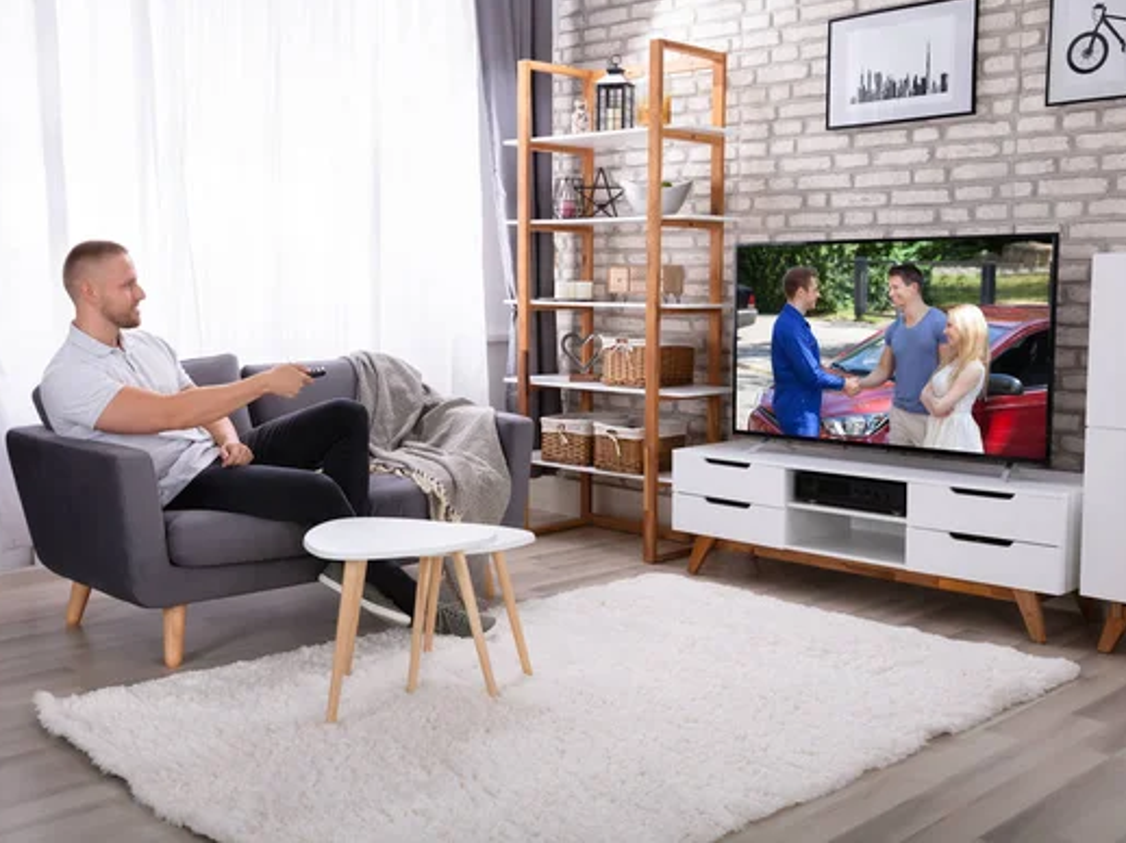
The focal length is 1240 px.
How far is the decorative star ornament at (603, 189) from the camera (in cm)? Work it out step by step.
Edge pixels: (601, 166), (601, 215)
Real span ≈ 20.6 cm
Span in the image = 215 - 166 = 49 px
Depth = focal length × real span / span in the image = 1240 × 20.6 / 49 = 521.3 cm
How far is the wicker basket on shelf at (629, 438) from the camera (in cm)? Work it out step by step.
Edge pixels: (592, 444), (686, 441)
Real span ≈ 36.4 cm
Span in the image = √((686 - 592)² + (444 - 441)²) = 94 px
Depth = focal length × real span / span in the image = 1240 × 36.4 / 94 = 480.2 cm
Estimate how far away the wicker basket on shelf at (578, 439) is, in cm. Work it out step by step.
Edge pixels: (539, 420), (626, 420)
Real span ≈ 35.5 cm
Span in the image = 626 - 539 = 87 px
Depth = focal length × real span / span in the image = 1240 × 35.5 / 87 = 506.0 cm
